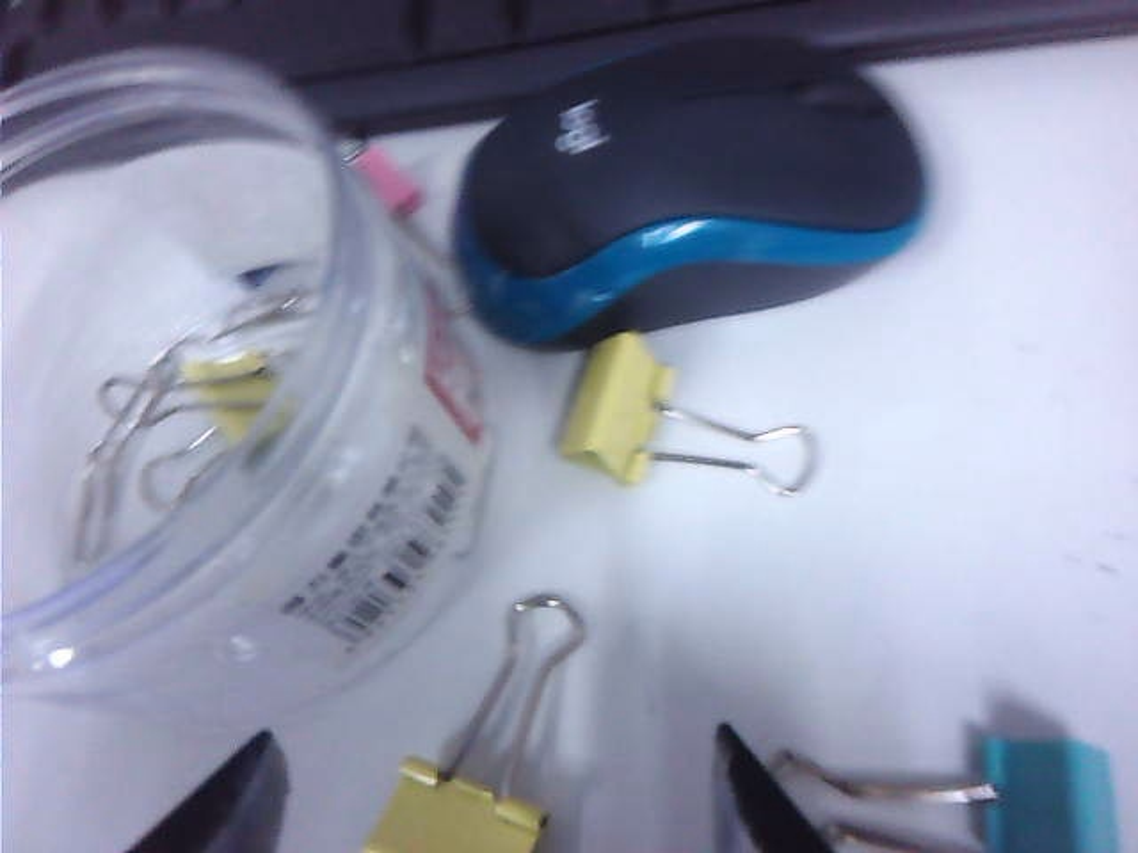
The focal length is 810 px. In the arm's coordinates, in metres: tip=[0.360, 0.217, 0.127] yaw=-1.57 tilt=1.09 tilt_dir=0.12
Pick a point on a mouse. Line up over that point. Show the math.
Mouse: at (689, 182)
Where the gripper would land: (592, 789)
Error right in the image ≈ 0.025 m
Error up in the image ≈ 0.096 m
Image right, in the arm's axes = (cos(yaw), sin(yaw)) = (cos(-1.57), sin(-1.57)) = (0.001, -1.000)
Image up, in the arm's axes = (-sin(yaw), cos(yaw)) = (1.000, 0.001)
Move = error right * image right + error up * image up = 0.025 * (0.001, -1.000) + 0.096 * (1.000, 0.001) = (0.096, -0.025) m
Goal = tip + move = (0.360, 0.217) + (0.096, -0.025) = (0.456, 0.192) m
Length of the move = sqrt(0.096^2 + (-0.025)^2) = 0.099 m
Already lined up (within 0.02 m)? 0.099 >= 0.02, so no
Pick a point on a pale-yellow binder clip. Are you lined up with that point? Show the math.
Pale-yellow binder clip: at (623, 400)
Where the gripper would land: (592, 789)
Error right in the image ≈ 0.009 m
Error up in the image ≈ 0.065 m
Image right, in the arm's axes = (cos(yaw), sin(yaw)) = (cos(-1.57), sin(-1.57)) = (0.001, -1.000)
Image up, in the arm's axes = (-sin(yaw), cos(yaw)) = (1.000, 0.001)
Move = error right * image right + error up * image up = 0.009 * (0.001, -1.000) + 0.065 * (1.000, 0.001) = (0.065, -0.009) m
Goal = tip + move = (0.360, 0.217) + (0.065, -0.009) = (0.425, 0.208) m
Length of the move = sqrt(0.065^2 + (-0.009)^2) = 0.066 m
Lined up (within 0.02 m)? 0.066 >= 0.02, so no
